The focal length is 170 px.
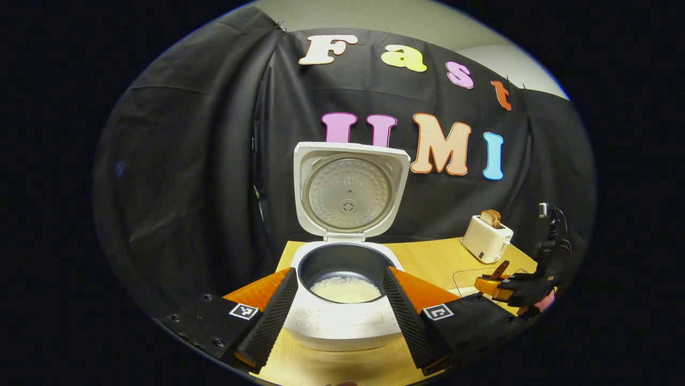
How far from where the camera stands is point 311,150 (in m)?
0.28

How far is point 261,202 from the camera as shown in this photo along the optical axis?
25.26 inches

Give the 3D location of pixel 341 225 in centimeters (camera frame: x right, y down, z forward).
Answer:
(-0.2, 7.2, 37.3)

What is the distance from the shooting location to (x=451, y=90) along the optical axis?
52.4 centimetres

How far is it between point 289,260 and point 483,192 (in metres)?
0.94

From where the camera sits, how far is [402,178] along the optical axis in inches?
12.39

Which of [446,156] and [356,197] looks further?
[446,156]

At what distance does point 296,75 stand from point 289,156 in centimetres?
42.4

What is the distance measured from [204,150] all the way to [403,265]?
2.422 ft

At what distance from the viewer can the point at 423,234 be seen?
74.5cm

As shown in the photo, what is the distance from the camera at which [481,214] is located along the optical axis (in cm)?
52.4

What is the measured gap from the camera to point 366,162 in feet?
0.99

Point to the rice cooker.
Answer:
(342, 300)

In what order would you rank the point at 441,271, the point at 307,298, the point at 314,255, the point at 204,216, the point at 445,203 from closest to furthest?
the point at 307,298
the point at 314,255
the point at 204,216
the point at 441,271
the point at 445,203

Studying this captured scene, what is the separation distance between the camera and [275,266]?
0.71 m

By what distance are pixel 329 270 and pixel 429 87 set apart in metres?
0.86

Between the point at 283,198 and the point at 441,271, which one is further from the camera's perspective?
the point at 283,198

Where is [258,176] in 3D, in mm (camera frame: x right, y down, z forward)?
(-321, -87, 600)
